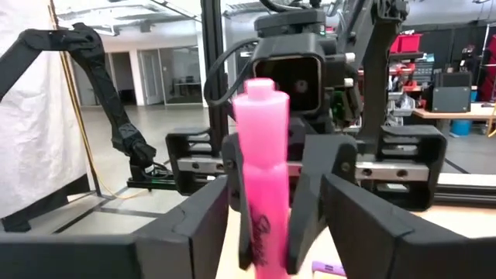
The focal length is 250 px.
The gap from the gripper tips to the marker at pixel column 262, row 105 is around 4.5 centimeters.
